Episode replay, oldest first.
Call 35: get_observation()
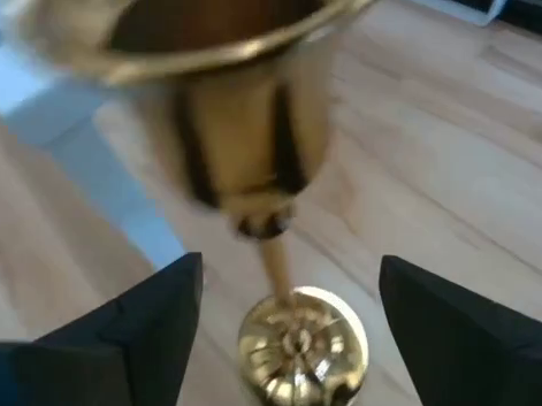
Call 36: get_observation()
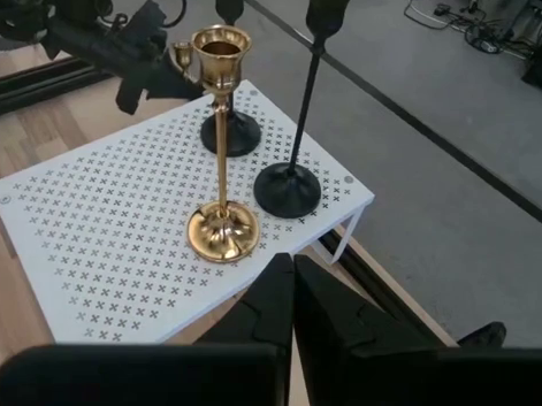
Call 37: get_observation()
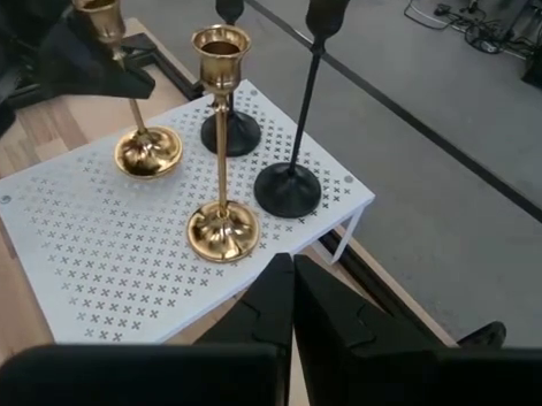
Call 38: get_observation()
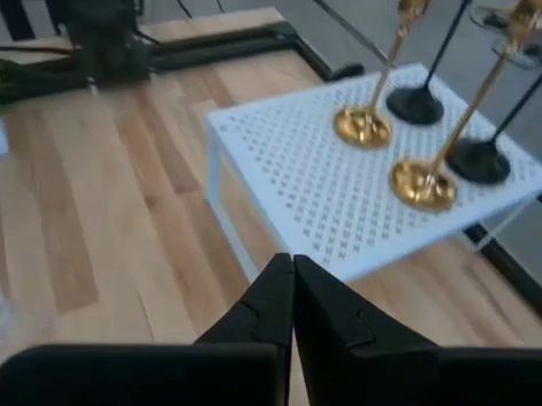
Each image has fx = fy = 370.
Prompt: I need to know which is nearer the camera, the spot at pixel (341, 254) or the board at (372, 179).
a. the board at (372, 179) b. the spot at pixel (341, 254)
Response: b

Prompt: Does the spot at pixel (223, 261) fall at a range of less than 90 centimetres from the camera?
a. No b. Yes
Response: b

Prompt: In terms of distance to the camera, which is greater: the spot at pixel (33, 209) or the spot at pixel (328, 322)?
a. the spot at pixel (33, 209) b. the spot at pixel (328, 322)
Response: a

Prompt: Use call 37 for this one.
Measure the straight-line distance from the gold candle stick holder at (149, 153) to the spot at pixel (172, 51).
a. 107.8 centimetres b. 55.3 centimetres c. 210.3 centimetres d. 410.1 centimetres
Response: c

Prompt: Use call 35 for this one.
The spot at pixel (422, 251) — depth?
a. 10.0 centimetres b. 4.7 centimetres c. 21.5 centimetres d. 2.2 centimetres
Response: c

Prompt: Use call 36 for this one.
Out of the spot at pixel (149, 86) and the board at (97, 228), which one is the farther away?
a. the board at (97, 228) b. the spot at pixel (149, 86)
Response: b

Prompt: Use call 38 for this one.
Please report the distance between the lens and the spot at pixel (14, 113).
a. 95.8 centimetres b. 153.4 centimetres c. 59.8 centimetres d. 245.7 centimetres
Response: c

